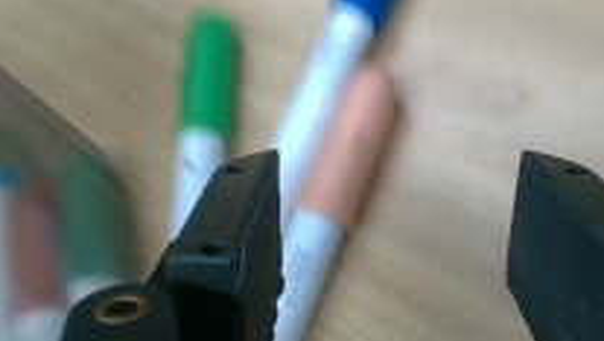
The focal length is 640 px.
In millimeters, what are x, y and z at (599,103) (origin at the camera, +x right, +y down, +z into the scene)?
(80, -18, 165)

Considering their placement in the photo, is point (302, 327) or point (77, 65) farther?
point (77, 65)

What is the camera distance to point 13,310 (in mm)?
187

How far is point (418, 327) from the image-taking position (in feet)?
0.534

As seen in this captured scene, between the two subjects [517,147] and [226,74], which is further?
[226,74]

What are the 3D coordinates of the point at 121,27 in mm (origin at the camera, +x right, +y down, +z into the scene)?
(-68, -54, 245)

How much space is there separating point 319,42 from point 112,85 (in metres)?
0.081

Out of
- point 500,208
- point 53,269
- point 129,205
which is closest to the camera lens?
point 500,208

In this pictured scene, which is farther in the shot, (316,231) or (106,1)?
(106,1)

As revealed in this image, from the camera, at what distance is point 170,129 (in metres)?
0.217

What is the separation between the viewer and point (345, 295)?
6.82 inches

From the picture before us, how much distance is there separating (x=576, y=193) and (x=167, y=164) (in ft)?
0.494

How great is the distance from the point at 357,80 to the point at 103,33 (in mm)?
117

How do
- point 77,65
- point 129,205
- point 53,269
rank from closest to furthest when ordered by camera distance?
1. point 53,269
2. point 129,205
3. point 77,65

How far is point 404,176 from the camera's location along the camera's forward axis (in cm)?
17.9

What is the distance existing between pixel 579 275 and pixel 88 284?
0.460 feet

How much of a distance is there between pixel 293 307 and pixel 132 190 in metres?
0.078

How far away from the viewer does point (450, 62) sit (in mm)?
186

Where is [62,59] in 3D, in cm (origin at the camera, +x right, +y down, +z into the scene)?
(-9.2, -4.3, 25.0)

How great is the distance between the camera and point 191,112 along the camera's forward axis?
0.648 ft

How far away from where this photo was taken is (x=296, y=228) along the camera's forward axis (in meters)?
0.169

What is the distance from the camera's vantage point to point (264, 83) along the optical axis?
209mm

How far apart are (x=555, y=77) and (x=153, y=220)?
0.425ft
